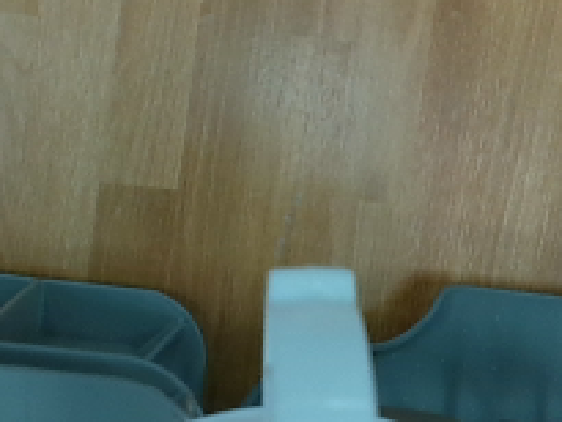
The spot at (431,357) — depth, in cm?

About 28 cm.

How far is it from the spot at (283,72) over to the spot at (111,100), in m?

About 0.06 m apart.

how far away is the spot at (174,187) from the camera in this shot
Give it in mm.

290 mm.

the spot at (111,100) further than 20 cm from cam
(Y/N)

Y

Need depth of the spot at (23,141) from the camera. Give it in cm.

Depth: 28 cm.

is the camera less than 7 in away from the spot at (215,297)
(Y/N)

N

